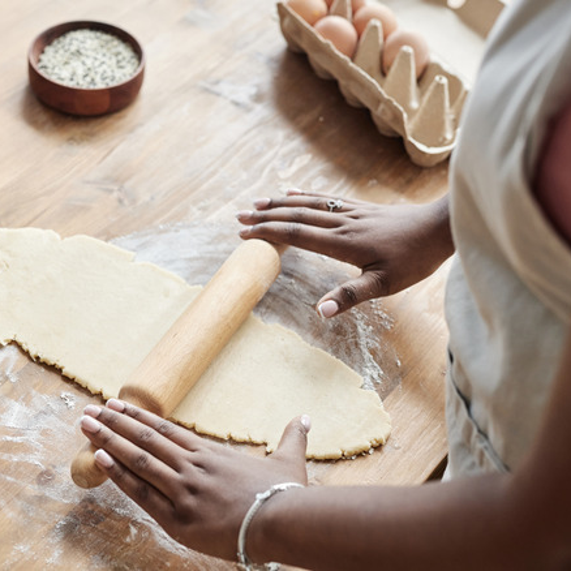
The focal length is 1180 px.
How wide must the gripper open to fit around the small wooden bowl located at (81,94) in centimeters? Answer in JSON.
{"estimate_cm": 10.2}

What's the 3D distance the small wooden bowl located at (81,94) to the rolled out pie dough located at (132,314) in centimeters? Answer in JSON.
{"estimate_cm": 23.4}

